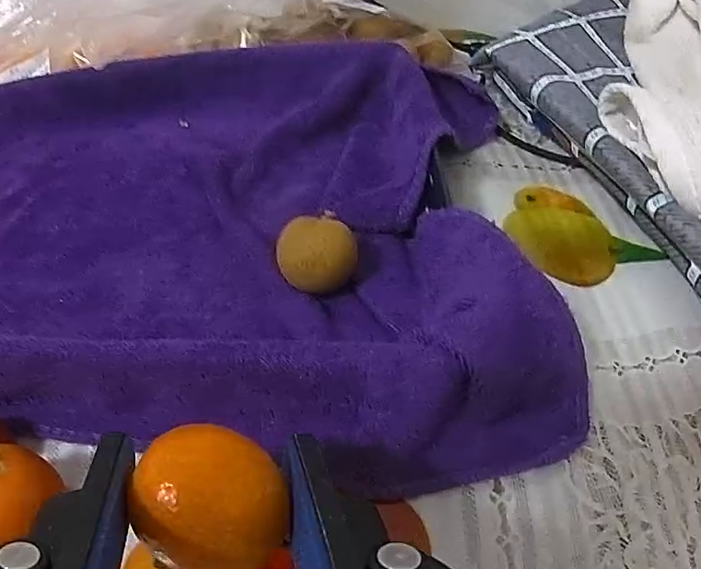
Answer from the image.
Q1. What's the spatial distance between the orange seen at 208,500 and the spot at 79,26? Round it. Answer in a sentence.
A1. The vector from the orange seen at 208,500 to the spot at 79,26 has a length of 0.33m.

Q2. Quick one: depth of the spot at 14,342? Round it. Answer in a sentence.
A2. The estimated depth of the spot at 14,342 from the camera is 0.14m.

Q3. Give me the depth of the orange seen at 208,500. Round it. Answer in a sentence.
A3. The distance between the camera and the orange seen at 208,500 comes out to 0.09m.

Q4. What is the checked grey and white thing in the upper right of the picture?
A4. A folded cloth

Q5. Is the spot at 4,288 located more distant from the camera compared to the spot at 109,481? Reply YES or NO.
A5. YES

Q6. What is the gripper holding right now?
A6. An orange

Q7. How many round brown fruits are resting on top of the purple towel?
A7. There is one round brown fruit on the purple towel.

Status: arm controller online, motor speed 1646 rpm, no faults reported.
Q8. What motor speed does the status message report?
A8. 1646 rpm

